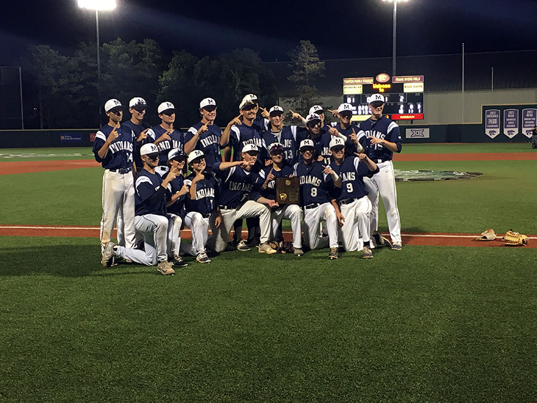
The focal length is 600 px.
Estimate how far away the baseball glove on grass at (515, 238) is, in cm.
806.2
